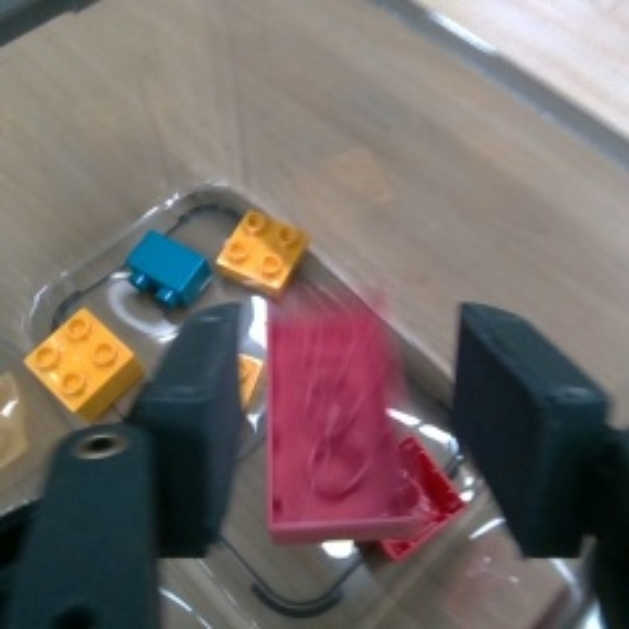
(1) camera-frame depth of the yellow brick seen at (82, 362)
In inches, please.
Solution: 8.7
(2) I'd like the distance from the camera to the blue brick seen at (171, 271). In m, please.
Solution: 0.245
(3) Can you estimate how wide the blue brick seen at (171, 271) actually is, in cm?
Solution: 2.3
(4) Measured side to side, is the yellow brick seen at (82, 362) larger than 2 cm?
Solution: Yes.
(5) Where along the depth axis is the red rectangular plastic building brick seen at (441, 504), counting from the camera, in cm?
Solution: 19.9
